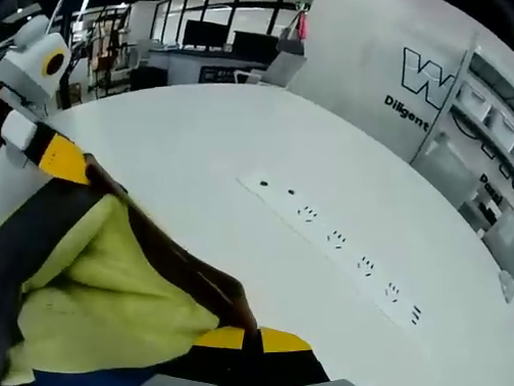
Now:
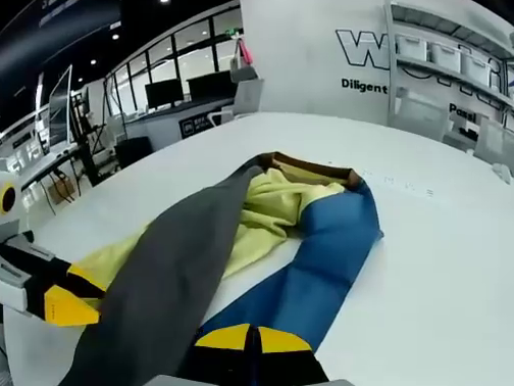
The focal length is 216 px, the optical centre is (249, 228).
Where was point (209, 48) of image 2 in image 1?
[271, 10]
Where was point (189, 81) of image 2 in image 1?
[236, 32]
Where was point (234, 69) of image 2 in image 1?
[282, 38]
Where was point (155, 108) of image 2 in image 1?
[190, 46]
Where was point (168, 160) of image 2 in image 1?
[116, 108]
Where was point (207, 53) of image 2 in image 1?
[267, 14]
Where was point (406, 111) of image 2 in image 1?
[436, 157]
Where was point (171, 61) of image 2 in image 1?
[230, 9]
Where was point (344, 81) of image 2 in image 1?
[388, 98]
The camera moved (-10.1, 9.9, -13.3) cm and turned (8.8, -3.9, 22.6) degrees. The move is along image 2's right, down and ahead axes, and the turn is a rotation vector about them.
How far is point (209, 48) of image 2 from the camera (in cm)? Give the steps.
Match in image 1: (271, 10)
Lens distortion: too large to triangulate
Depth ≈ 277.9 cm
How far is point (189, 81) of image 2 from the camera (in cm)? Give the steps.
Match in image 1: (236, 32)
Lens distortion: too large to triangulate
Depth ≈ 313.1 cm
